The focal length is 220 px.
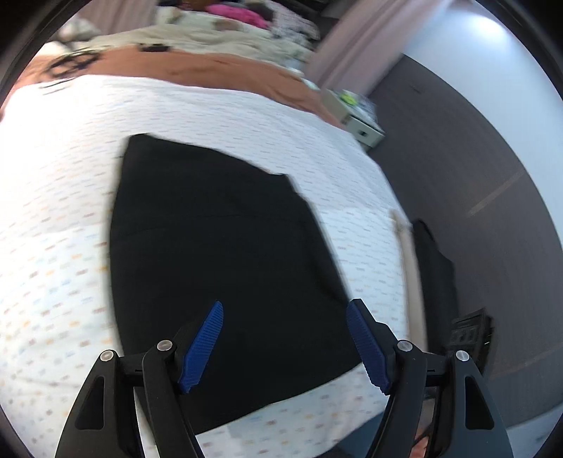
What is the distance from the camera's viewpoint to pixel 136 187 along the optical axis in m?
0.264

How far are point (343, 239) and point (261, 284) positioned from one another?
0.772 feet

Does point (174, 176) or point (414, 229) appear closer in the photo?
point (174, 176)

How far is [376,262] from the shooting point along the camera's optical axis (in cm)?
46.0

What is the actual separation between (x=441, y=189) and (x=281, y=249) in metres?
1.427

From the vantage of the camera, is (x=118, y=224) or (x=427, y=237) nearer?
(x=118, y=224)

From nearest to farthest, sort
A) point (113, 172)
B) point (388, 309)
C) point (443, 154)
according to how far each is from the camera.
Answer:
1. point (113, 172)
2. point (388, 309)
3. point (443, 154)

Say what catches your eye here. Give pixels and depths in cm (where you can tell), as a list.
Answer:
- white flower-print bedsheet [52,211]
- small bedside cabinet [358,123]: 130.9 cm
- black garment [218,246]: 28.9 cm
- orange blanket [225,70]: 50.0 cm

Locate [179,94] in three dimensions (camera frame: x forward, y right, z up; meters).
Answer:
(0.437, -0.280, 0.410)

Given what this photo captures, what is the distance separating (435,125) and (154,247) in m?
1.769

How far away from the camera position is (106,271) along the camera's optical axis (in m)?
0.201

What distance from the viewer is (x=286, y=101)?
2.155ft

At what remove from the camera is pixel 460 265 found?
3.504ft

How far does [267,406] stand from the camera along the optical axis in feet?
0.713

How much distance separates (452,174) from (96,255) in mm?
1717

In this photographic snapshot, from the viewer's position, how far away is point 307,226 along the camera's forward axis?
39.1 centimetres

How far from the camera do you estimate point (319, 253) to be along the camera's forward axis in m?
0.371

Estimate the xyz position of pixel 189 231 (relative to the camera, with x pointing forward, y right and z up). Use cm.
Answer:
(27.7, -12.6, 1.8)
